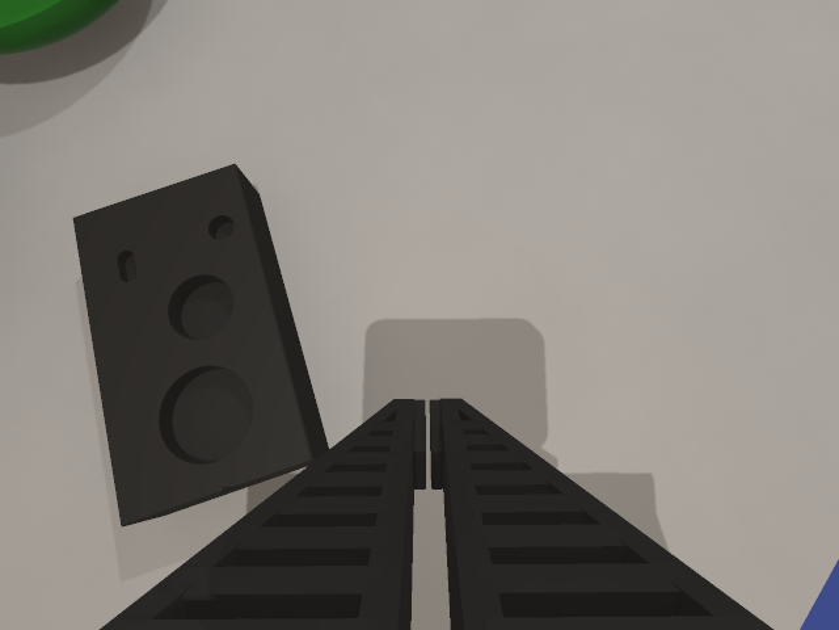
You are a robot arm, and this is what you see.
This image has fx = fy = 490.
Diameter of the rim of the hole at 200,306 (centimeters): 2.1
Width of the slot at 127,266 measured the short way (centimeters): 0.6
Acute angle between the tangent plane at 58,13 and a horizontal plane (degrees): 84
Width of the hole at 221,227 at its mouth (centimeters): 0.9
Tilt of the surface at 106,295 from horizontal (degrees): 0
